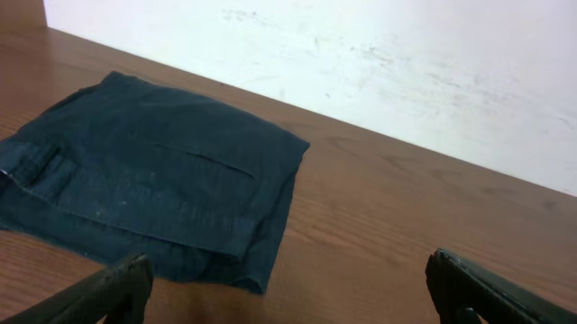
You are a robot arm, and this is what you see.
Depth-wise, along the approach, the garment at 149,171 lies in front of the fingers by 17 centimetres.
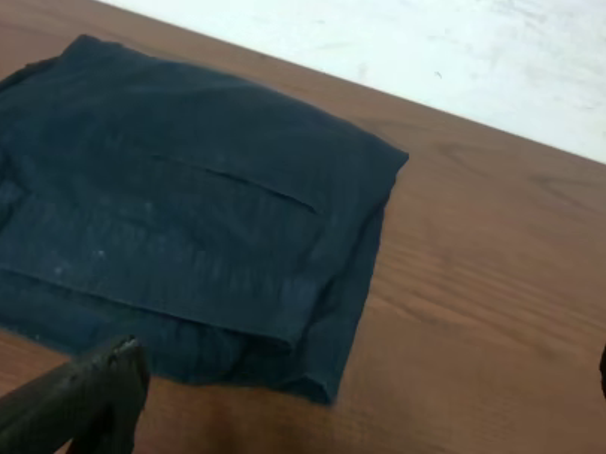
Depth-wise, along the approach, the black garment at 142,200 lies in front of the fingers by 17 centimetres.
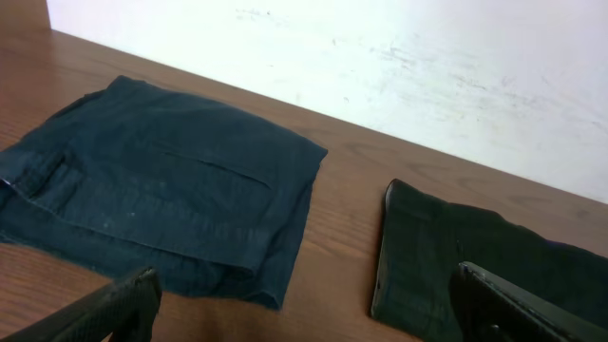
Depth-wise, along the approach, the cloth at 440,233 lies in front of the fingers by 22 centimetres.
